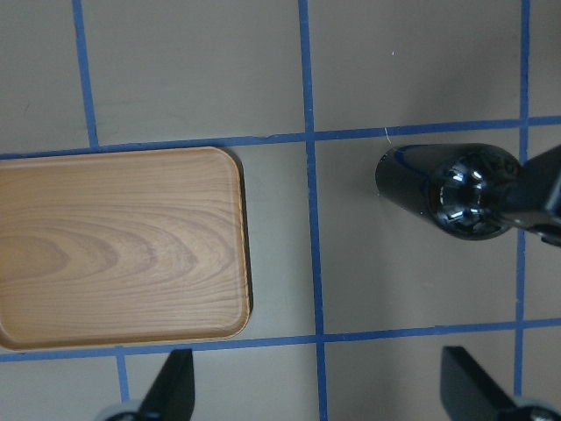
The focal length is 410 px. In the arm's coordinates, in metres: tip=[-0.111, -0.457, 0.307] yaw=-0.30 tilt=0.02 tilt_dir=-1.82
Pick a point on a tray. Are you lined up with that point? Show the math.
Tray: at (114, 246)
Spot straight below the gripper: (293, 227)
Gap right in the picture: about -0.207 m
Gap up in the picture: about -0.019 m
Picture right, in the arm's axes = (cos(yaw), sin(yaw)) = (cos(-0.30), sin(-0.30)) = (0.955, -0.296)
Picture up, in the arm's axes = (-sin(yaw), cos(yaw)) = (0.296, 0.955)
Move = gap right * picture right + gap up * picture up = -0.207 * (0.955, -0.296) + (-0.019) * (0.296, 0.955) = (-0.203, 0.043) m
Goal = tip + move = (-0.111, -0.457) + (-0.203, 0.043) = (-0.314, -0.414) m
Distance to move = sqrt((-0.203)^2 + 0.043^2) = 0.208 m
Lined up (within 0.02 m)? 0.208 >= 0.02, so no
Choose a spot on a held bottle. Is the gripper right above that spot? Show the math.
Held bottle: at (456, 192)
Spot straight below the gripper: (293, 227)
Gap right in the picture: about 0.110 m
Gap up in the picture: about 0.054 m
Picture right, in the arm's axes = (cos(yaw), sin(yaw)) = (cos(-0.30), sin(-0.30)) = (0.955, -0.296)
Picture up, in the arm's axes = (-sin(yaw), cos(yaw)) = (0.296, 0.955)
Move = gap right * picture right + gap up * picture up = 0.110 * (0.955, -0.296) + 0.054 * (0.296, 0.955) = (0.121, 0.019) m
Goal = tip + move = (-0.111, -0.457) + (0.121, 0.019) = (0.010, -0.438) m
Distance to move = sqrt(0.121^2 + 0.019^2) = 0.122 m
Lined up (within 0.02 m)? 0.122 >= 0.02, so no
